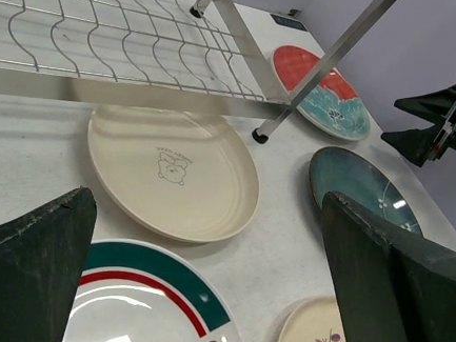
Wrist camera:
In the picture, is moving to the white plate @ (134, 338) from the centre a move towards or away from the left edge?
towards
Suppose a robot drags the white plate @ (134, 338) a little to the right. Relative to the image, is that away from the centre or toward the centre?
toward the centre
